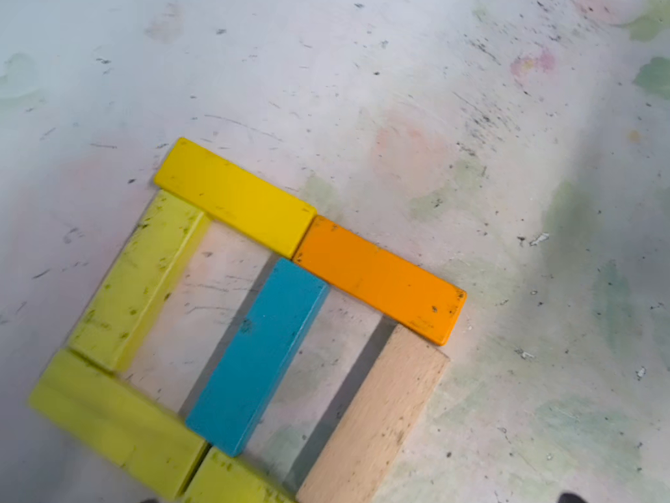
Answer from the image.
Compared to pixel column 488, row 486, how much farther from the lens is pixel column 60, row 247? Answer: Measured from the camera, pixel column 60, row 247 sits behind pixel column 488, row 486 by 5.6 cm.
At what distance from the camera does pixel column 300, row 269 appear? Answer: The depth of pixel column 300, row 269 is 22.8 cm.
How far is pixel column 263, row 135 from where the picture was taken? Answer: Pixel column 263, row 135 appears at a camera distance of 26.6 cm.
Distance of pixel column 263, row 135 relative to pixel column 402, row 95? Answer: A straight line from pixel column 402, row 95 to pixel column 263, row 135 would be 8.7 cm long.
